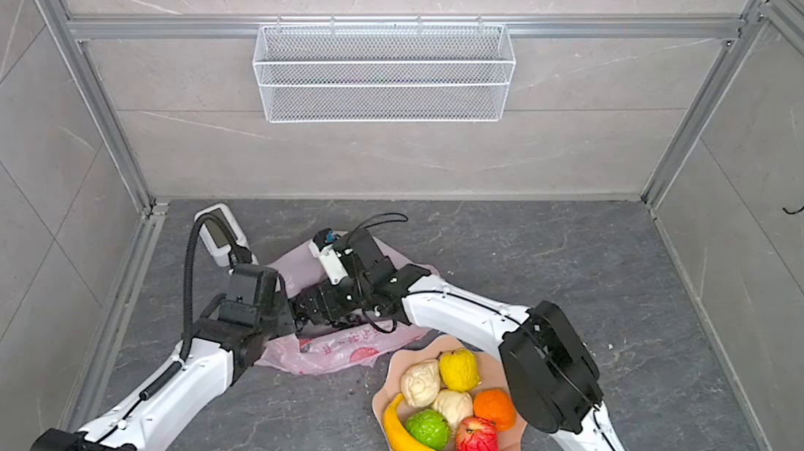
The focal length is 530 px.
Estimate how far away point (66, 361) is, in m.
0.967
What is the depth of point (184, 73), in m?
1.024
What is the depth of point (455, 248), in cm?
114.5
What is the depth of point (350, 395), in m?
0.929
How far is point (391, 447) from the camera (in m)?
0.807
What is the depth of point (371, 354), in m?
0.894
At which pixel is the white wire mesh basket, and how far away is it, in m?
(298, 80), 0.901 m
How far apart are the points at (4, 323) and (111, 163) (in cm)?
44.0
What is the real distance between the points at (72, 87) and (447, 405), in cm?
89.0
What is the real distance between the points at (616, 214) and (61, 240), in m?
1.143
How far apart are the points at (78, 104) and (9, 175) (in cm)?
26.1
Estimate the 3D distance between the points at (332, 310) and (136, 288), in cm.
46.3
